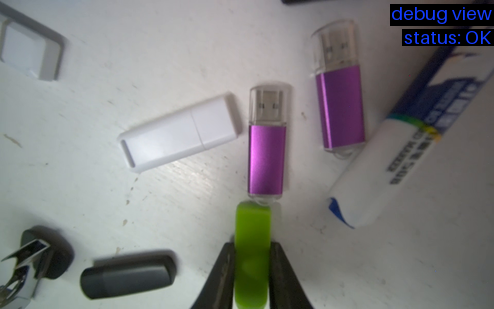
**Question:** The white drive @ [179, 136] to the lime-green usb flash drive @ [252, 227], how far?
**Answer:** approximately 5.3 cm

